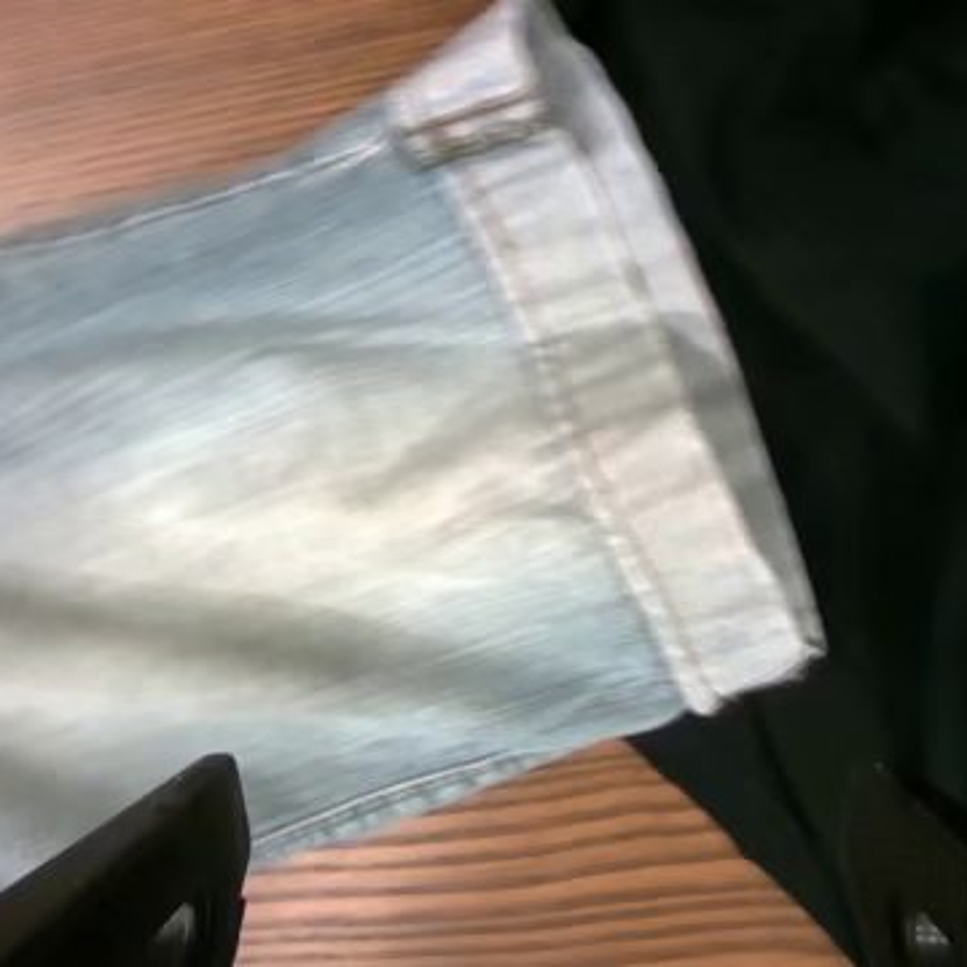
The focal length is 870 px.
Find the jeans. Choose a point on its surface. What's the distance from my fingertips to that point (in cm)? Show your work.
Where the fingertips would meet: at (562, 801), depth ≈ 9.5 cm
Jeans: at (259, 471), depth ≈ 25.2 cm
Ahead = object depth - fingertip depth = 25.2 - 9.5 = 15.7 cm
Right of the fingertips ≈ -8.8 cm
Down from the fingertips ≈ -3.8 cm
Distance = √(ahead² + right² + down²) = √(15.7² + (-8.8)² + (-3.8)²) = 18.4 cm
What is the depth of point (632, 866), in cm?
25.7
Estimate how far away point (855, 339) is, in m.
0.215
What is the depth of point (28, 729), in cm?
27.2
